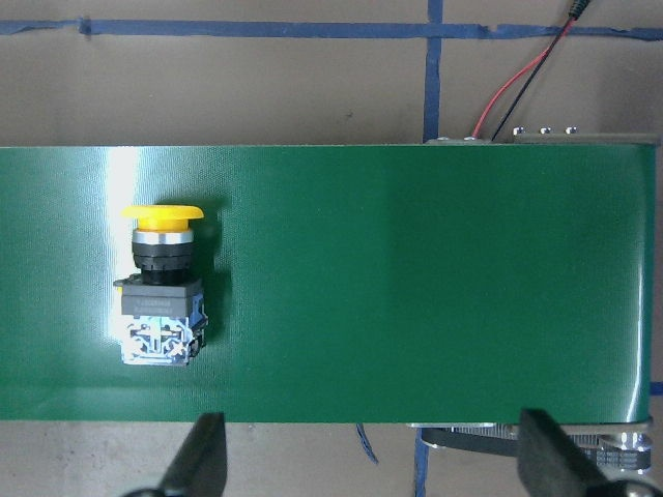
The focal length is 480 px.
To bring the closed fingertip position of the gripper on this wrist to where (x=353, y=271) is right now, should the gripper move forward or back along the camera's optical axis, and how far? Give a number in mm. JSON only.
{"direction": "forward", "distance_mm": 102}

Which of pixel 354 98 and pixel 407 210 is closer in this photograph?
pixel 407 210

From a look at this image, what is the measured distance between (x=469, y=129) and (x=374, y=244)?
123 mm

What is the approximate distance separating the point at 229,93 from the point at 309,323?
0.170 metres

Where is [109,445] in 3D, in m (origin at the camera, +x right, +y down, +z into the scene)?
(-0.159, 0.140, 0.340)

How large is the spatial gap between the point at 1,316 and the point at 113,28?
200 millimetres

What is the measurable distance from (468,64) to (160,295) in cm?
24.5

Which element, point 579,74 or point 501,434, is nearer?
point 501,434

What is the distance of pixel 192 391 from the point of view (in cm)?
26.4

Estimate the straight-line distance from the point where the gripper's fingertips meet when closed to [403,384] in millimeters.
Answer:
108

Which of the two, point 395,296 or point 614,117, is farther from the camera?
point 614,117

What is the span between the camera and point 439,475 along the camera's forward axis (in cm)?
33.7

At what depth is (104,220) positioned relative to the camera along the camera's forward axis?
0.864 feet

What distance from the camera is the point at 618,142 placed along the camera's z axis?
0.842ft

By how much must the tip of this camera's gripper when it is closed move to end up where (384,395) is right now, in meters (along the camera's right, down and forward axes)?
(0.016, 0.022, 0.103)

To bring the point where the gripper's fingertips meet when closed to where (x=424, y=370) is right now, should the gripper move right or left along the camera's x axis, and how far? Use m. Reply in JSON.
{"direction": "right", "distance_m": 0.038}

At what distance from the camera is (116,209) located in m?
0.263

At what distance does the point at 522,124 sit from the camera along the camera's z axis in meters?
0.325

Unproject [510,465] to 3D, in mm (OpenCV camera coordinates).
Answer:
(123, 152, 336)

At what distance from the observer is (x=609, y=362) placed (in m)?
0.262

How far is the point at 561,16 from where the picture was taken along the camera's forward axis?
321mm

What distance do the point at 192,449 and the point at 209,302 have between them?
0.147 metres

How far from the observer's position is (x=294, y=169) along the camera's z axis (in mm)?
260

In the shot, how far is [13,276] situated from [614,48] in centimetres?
39.8

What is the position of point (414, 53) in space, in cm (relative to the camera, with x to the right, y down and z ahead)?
(5.5, -13.1, 32.4)
